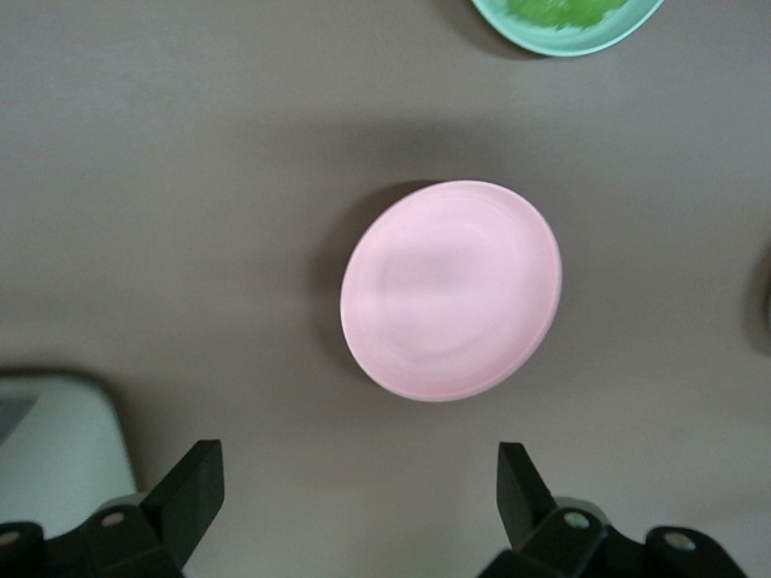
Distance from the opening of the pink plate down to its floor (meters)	0.02
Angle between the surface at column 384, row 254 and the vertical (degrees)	76
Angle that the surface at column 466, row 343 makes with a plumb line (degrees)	78
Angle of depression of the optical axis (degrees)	66
